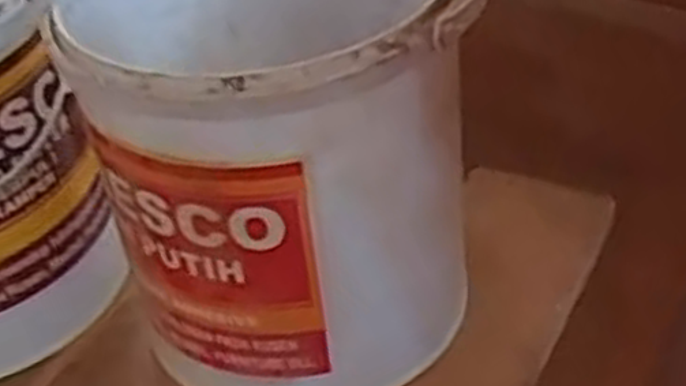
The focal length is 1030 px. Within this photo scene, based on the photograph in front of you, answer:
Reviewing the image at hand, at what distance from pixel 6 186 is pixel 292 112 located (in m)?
0.172

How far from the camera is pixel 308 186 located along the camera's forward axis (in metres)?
0.414

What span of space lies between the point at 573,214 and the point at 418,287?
14.1 cm

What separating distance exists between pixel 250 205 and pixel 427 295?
4.54 inches

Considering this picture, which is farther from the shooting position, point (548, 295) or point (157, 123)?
point (548, 295)

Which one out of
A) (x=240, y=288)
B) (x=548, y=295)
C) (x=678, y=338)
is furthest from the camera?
(x=548, y=295)

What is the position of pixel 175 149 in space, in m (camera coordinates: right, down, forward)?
(-0.065, -0.017, 0.403)

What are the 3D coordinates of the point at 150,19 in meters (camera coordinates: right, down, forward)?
(-0.097, -0.087, 0.526)

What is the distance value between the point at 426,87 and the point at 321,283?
0.098 meters

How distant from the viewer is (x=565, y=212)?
0.580 meters

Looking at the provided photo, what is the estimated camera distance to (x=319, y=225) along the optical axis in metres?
0.430

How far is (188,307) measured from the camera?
0.467 metres

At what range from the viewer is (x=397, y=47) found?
0.395 metres

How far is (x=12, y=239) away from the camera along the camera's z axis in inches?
19.86

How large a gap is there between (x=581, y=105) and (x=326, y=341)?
31.9cm

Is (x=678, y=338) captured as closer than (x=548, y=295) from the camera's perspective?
Yes

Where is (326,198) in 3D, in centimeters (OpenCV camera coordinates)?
(-0.7, 0.2, 42.2)

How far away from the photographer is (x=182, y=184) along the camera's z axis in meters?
0.416

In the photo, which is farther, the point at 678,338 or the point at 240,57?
the point at 240,57

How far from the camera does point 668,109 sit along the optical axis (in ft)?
2.309

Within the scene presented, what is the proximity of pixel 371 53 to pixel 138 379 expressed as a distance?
0.763 feet

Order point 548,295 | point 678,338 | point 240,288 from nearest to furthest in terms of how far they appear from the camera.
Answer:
point 678,338 → point 240,288 → point 548,295

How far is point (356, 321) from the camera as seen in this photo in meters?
0.471
